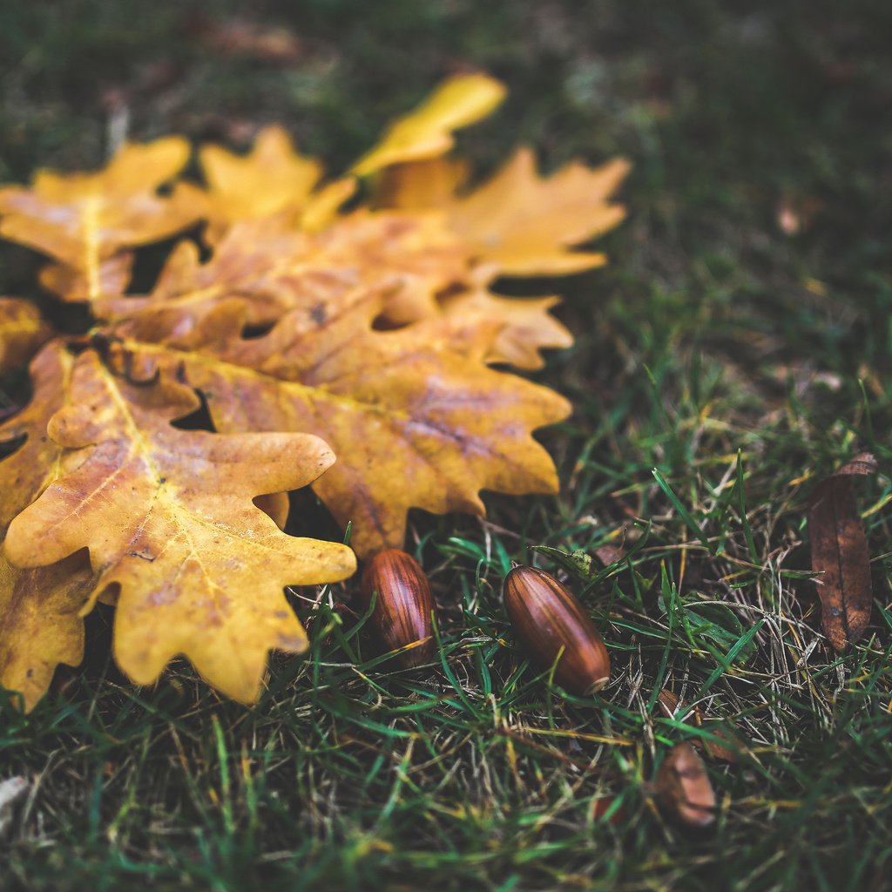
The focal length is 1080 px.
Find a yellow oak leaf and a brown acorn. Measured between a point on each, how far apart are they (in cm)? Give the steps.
Yellow oak leaf: pixel (377, 409), depth ≈ 22.5 cm
Brown acorn: pixel (556, 630), depth ≈ 20.7 cm
Offset in the image plane ≈ 5.6 cm
Depth offset = 22.5 − 20.7 = 1.8 cm
Distance = √(offset in the image plane² + depth offset²) = √(5.6² + 1.8²) = 5.9 cm
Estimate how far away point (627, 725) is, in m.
0.206
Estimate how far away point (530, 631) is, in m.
0.209
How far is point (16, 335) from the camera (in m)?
0.239
